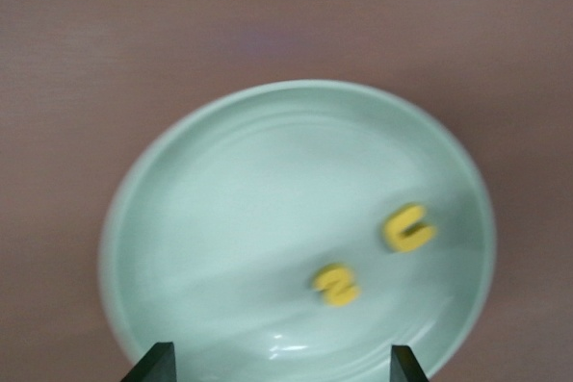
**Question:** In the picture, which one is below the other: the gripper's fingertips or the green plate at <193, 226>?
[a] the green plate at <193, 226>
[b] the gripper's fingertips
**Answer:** b

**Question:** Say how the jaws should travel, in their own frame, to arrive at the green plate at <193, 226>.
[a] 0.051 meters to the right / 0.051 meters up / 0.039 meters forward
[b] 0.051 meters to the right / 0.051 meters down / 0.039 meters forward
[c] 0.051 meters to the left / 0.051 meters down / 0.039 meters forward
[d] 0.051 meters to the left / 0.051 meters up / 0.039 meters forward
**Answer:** d

